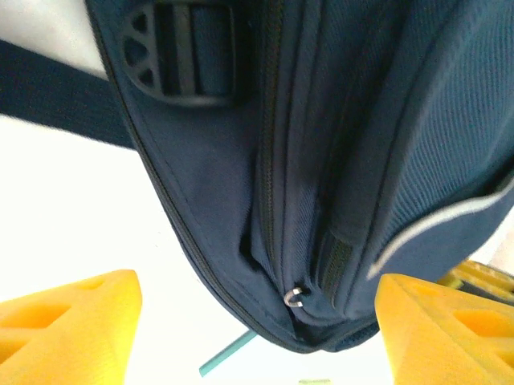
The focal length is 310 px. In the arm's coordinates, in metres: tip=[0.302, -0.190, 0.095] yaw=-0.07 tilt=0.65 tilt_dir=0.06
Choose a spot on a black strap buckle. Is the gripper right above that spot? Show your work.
Black strap buckle: at (181, 55)
Where the gripper would land: (198, 232)
Gap right in the picture ≈ 0.000 m
Gap up in the picture ≈ 0.064 m
Picture right, in the arm's axes = (cos(yaw), sin(yaw)) = (cos(-0.07), sin(-0.07)) = (0.998, -0.070)
Picture up, in the arm's axes = (-sin(yaw), cos(yaw)) = (0.070, 0.998)
Move = gap right · picture right + gap up · picture up = 0.000 · (0.998, -0.070) + 0.064 · (0.070, 0.998) = (0.004, 0.064) m
Target = tip + move = (0.302, -0.190) + (0.004, 0.064) = (0.306, -0.126) m
Distance to move = √(0.004² + 0.064²) = 0.064 m
Lined up (within 0.02 m)? 0.064 ≥ 0.02, so no
